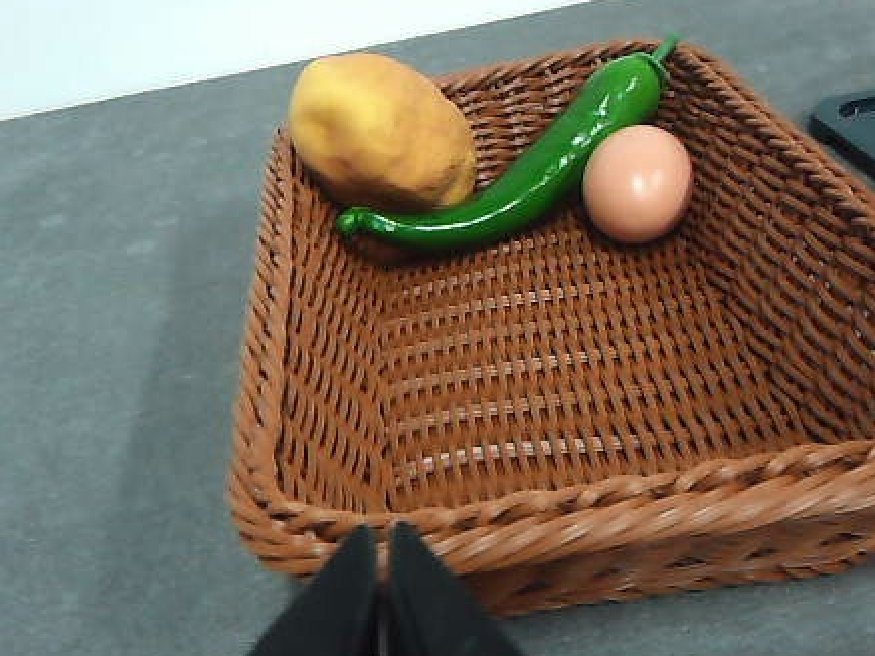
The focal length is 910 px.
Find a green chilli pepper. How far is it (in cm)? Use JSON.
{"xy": [620, 93], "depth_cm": 39.3}
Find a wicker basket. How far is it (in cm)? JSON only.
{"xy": [727, 401], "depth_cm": 29.4}
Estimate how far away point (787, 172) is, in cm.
31.2
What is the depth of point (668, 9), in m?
0.667
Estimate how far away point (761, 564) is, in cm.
23.8
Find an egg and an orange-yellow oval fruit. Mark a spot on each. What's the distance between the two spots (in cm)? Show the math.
Egg: pixel (638, 180), depth ≈ 35.6 cm
Orange-yellow oval fruit: pixel (375, 127), depth ≈ 35.6 cm
Gap in the image plane ≈ 10.5 cm
Depth gap = 35.6 - 35.6 = 0.0 cm
Straight-line distance = √(gap in the image plane² + depth gap²) = √(10.5² + 0.0²) = 10.5 cm
